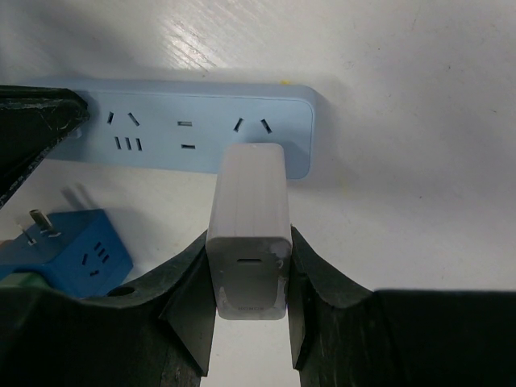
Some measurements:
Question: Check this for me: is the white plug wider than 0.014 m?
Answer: Yes

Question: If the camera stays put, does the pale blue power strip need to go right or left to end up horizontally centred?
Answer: Right

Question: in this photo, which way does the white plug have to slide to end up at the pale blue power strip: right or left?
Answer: Left

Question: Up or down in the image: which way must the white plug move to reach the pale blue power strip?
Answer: Up

